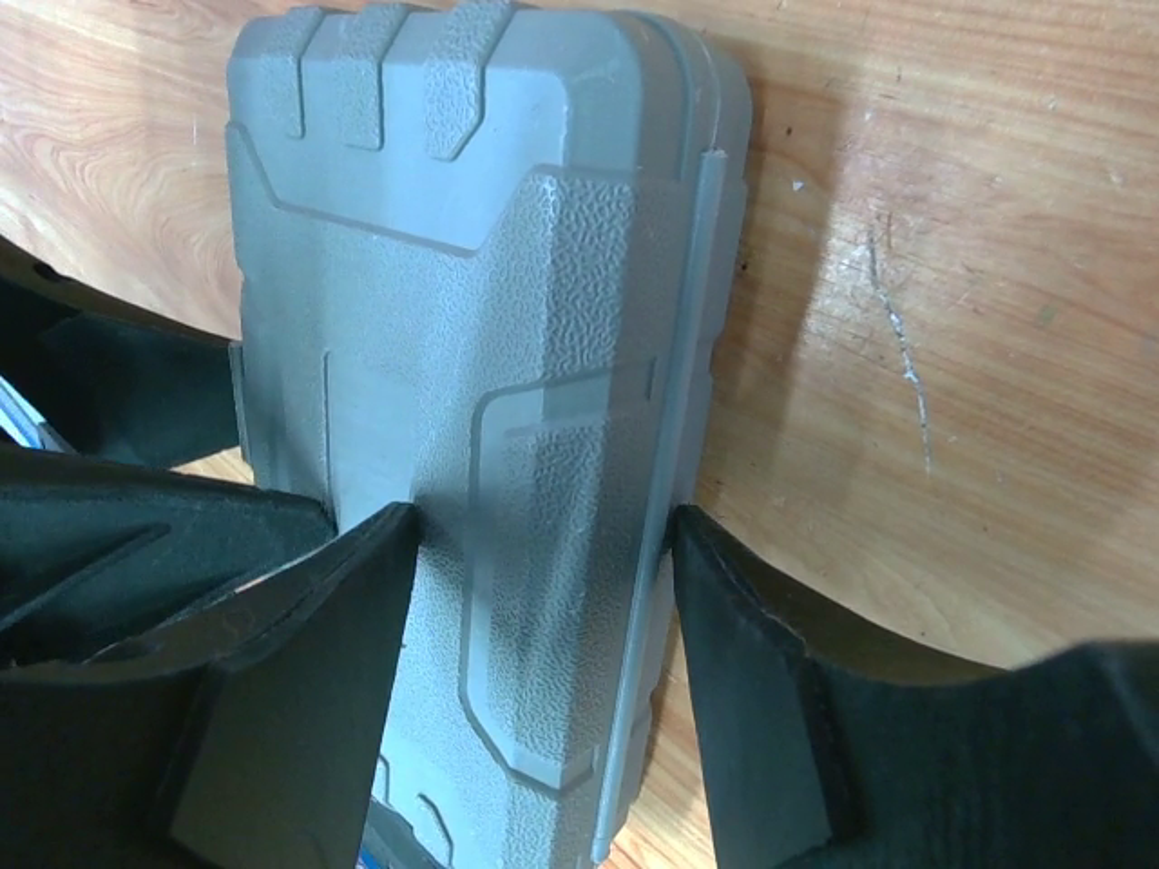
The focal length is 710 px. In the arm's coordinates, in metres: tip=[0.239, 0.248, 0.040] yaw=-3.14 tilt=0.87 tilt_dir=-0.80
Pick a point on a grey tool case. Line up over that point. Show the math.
Grey tool case: at (489, 194)
Where the gripper would land: (543, 522)
Offset right in the image ≈ 0.008 m (as if seen from straight overhead; perspective puts the point's pixel left of the landing spot)
Offset up in the image ≈ 0.065 m
Image right, in the arm's axes = (cos(yaw), sin(yaw)) = (cos(-3.14), sin(-3.14)) = (-1.000, -0.002)
Image up, in the arm's axes = (-sin(yaw), cos(yaw)) = (0.002, -1.000)
Move = offset right × image right + offset up × image up = 0.008 × (-1.000, -0.002) + 0.065 × (0.002, -1.000) = (-0.008, -0.065) m
New position = tip + move = (0.239, 0.248) + (-0.008, -0.065) = (0.231, 0.183) m
Length of the move = √((-0.008)² + (-0.065)²) = 0.065 m
Lined up to begin with (within 0.02 m)? 0.065 ≥ 0.02, so no
